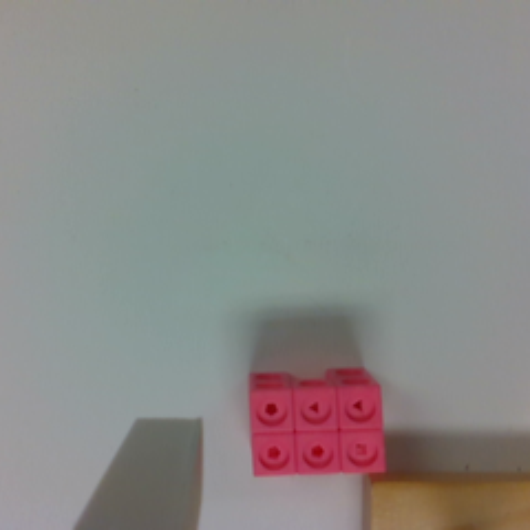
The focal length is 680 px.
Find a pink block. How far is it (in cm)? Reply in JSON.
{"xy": [270, 389], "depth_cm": 30.4}
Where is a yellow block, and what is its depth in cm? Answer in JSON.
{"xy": [467, 502], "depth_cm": 32.2}
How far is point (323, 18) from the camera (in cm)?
33.0
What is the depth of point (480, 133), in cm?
33.2
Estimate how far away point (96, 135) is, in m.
0.33
